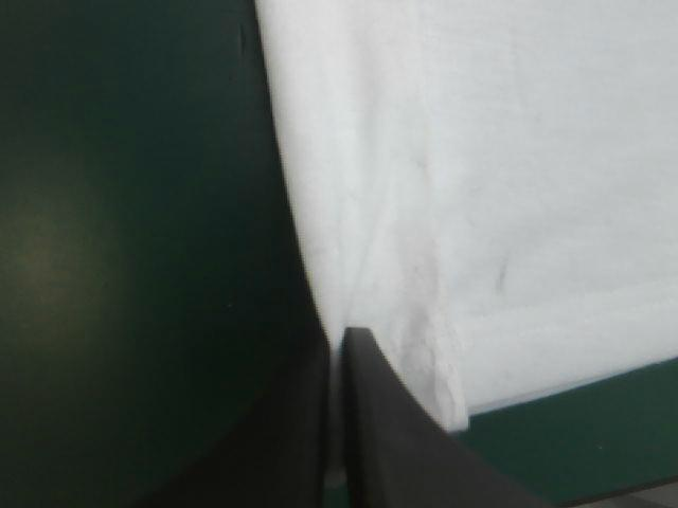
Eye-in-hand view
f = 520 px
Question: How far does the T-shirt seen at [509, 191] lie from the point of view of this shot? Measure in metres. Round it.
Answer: 0.16 metres

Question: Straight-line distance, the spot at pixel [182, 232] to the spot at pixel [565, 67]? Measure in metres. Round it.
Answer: 0.13 metres

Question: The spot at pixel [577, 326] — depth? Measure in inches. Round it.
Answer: 6 inches

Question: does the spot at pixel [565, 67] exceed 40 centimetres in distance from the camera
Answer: no

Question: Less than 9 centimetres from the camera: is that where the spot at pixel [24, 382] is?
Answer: no

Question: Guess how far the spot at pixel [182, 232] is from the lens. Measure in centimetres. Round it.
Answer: 15 centimetres

